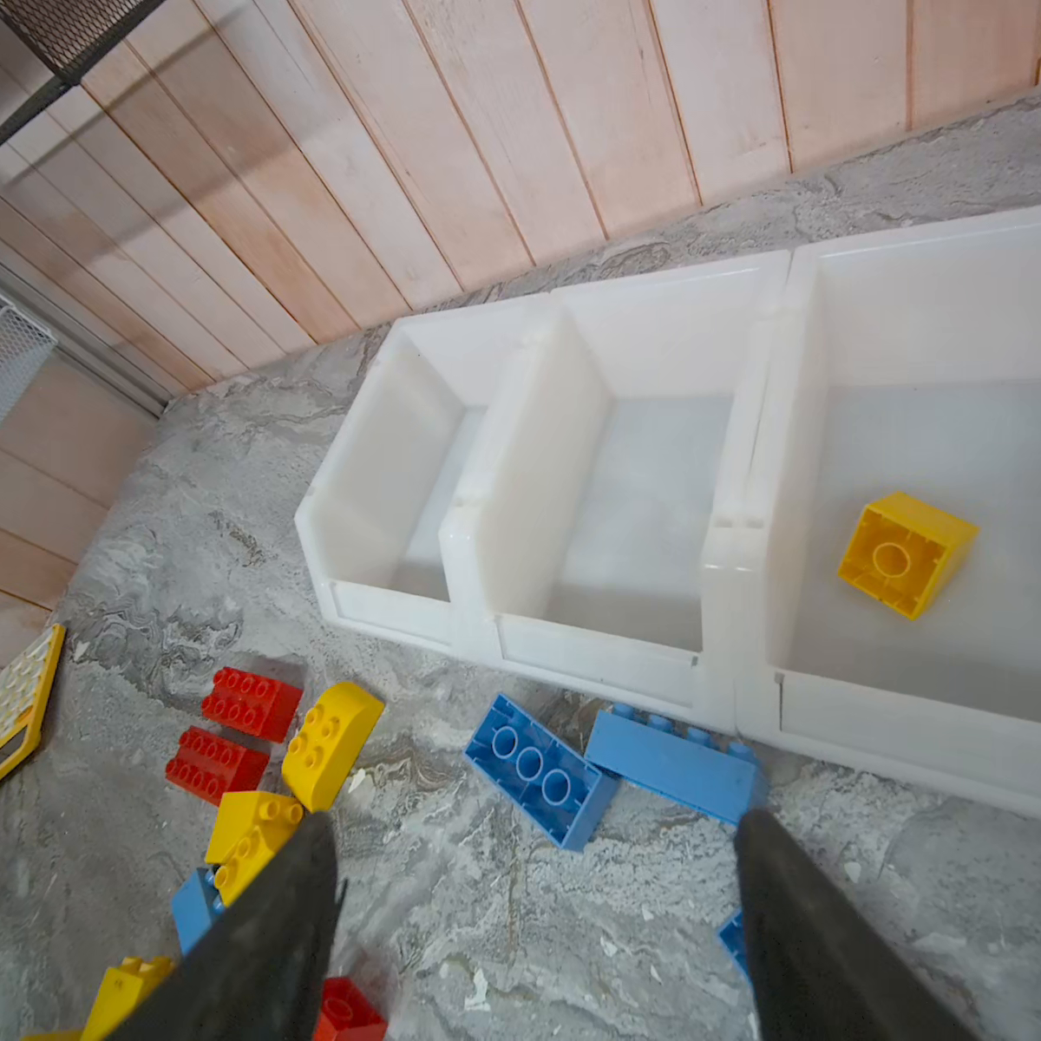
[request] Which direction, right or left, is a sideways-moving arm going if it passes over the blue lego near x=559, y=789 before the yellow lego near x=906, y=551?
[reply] Right
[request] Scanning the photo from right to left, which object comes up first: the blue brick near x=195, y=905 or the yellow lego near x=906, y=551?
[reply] The yellow lego
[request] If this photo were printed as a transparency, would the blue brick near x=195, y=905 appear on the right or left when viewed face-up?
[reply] Left
